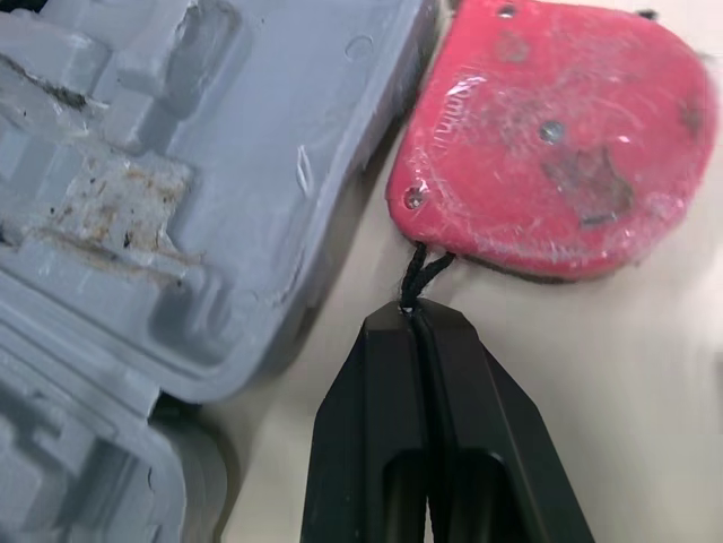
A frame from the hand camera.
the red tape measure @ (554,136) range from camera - 9 centimeters.
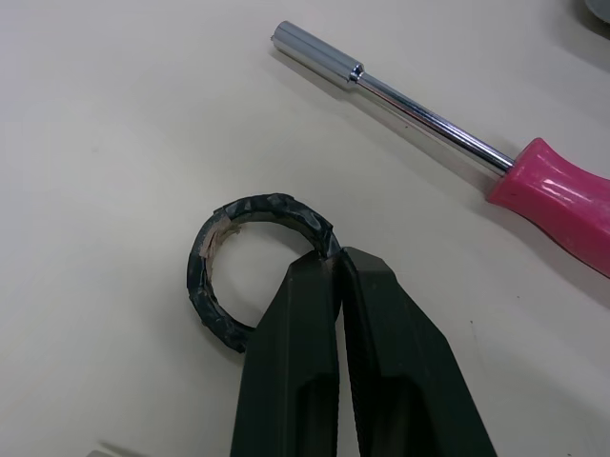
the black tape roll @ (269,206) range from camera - 10 centimeters.
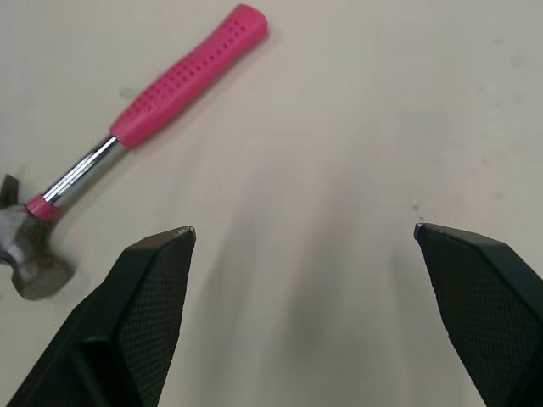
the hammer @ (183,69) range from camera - 17 centimeters.
